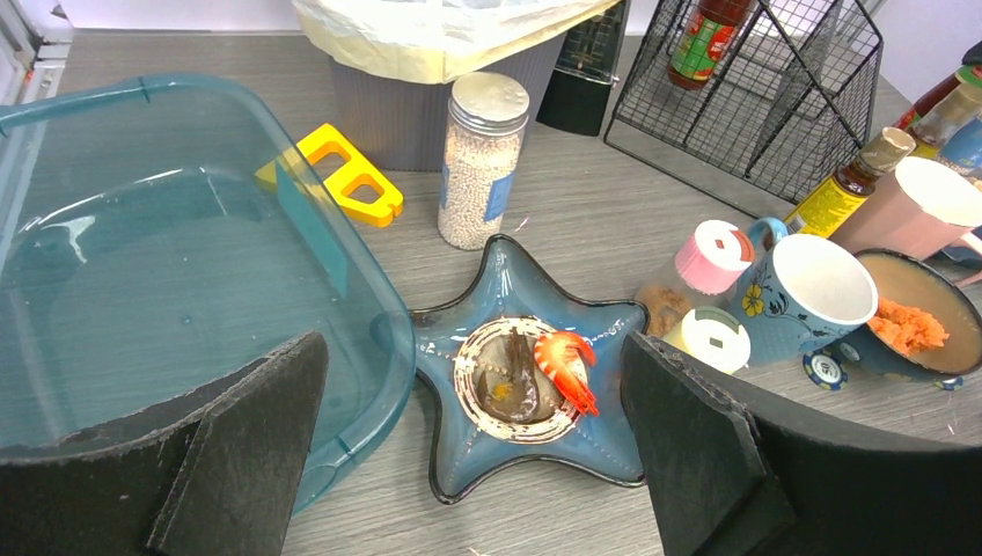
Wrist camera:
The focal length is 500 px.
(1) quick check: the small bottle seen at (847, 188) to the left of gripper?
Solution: no
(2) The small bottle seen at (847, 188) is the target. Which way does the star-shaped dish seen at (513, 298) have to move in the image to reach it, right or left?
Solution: right
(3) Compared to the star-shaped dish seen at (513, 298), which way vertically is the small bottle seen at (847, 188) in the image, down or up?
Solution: up
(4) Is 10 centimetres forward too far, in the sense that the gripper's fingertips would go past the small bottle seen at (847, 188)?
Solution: no
